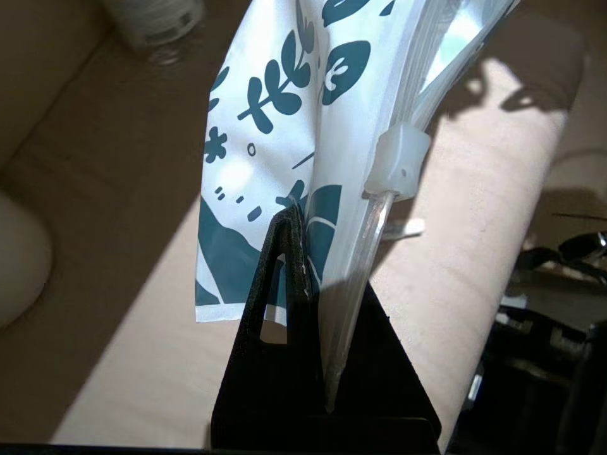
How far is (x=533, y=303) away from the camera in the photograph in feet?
2.520

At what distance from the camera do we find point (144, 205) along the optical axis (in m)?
0.282

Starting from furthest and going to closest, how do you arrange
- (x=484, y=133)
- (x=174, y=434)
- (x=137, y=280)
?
(x=484, y=133) > (x=137, y=280) > (x=174, y=434)

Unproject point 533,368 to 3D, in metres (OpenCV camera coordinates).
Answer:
(0.416, 0.258, 0.778)

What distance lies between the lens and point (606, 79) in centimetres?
122.5

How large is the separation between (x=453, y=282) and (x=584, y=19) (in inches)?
55.69

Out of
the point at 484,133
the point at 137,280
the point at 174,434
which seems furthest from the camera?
the point at 484,133

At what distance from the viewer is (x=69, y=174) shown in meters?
0.291

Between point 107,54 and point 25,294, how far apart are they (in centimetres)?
20.5

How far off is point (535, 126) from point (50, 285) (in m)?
0.351

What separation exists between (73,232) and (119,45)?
0.164m

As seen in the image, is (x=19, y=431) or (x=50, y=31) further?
(x=50, y=31)

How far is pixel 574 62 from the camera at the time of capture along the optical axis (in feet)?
1.052

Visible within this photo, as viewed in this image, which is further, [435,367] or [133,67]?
[133,67]

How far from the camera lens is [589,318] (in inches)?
29.89

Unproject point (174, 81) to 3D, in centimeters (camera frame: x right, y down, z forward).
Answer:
(-10.2, -11.6, 31.7)

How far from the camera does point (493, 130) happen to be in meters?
0.297

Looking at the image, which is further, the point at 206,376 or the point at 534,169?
the point at 534,169

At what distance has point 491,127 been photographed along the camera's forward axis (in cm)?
29.7

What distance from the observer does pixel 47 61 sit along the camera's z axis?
28.8 centimetres

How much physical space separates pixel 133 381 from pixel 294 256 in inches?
7.68

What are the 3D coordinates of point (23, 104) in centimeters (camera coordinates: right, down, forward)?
(-20.6, -9.1, 28.4)

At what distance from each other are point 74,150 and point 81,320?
131 millimetres
